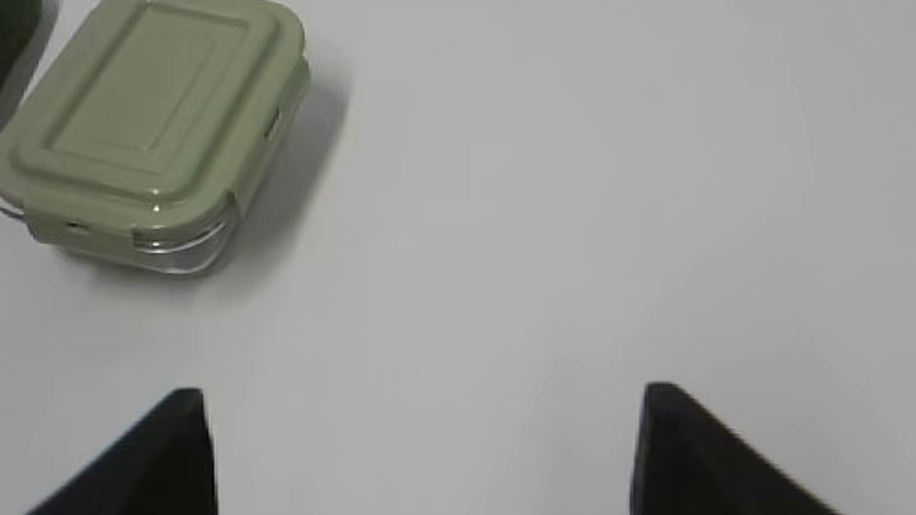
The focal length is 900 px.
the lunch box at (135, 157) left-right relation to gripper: left
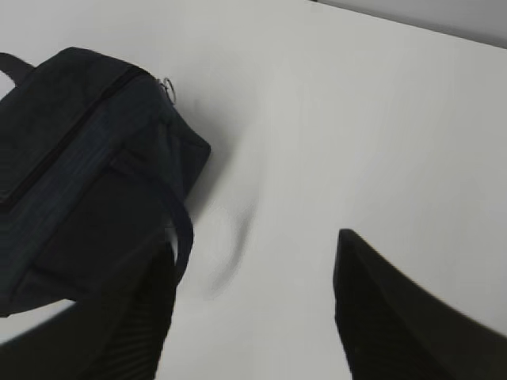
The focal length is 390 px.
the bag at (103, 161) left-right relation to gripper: left
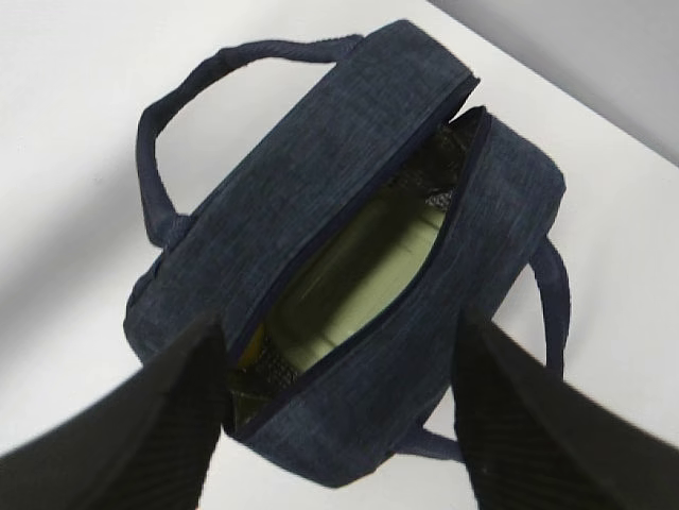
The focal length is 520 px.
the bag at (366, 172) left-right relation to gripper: right
